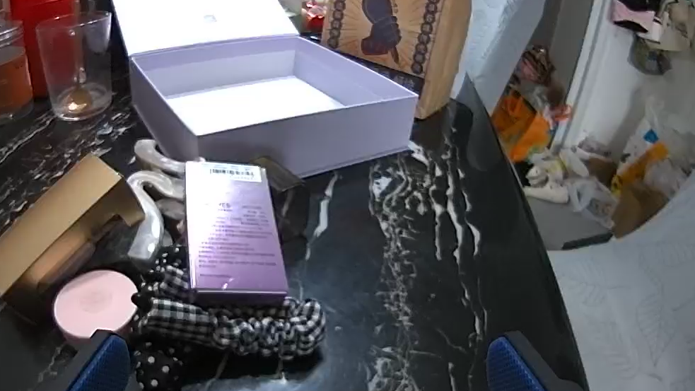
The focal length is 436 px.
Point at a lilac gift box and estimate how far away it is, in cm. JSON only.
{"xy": [276, 125], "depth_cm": 32.5}
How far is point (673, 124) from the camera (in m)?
1.522
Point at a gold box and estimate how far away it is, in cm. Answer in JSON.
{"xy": [50, 232], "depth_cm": 21.1}
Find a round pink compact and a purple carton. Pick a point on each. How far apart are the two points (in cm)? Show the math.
Round pink compact: pixel (95, 306), depth ≈ 20.8 cm
Purple carton: pixel (233, 235), depth ≈ 22.7 cm
Gap in the image plane ≈ 8.3 cm
Depth gap = 22.7 - 20.8 = 1.9 cm
Straight-line distance = √(gap in the image plane² + depth gap²) = √(8.3² + 1.9²) = 8.5 cm
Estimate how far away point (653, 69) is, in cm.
155.4
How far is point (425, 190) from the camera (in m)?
0.371
